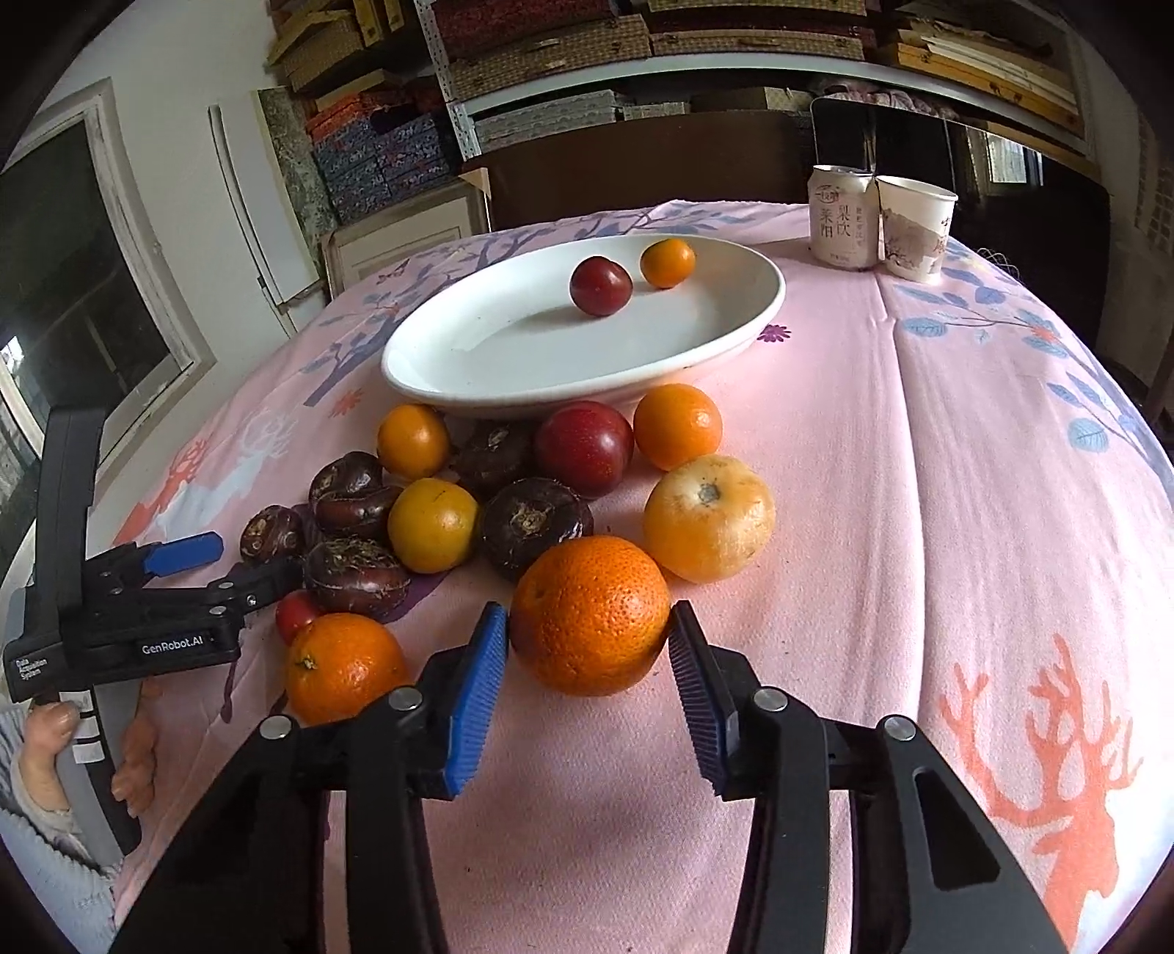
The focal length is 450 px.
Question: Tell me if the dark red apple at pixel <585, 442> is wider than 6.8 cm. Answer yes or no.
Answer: no

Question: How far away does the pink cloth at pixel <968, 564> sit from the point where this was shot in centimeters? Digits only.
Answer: 12.0

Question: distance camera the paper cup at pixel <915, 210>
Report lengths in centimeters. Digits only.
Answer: 22.5

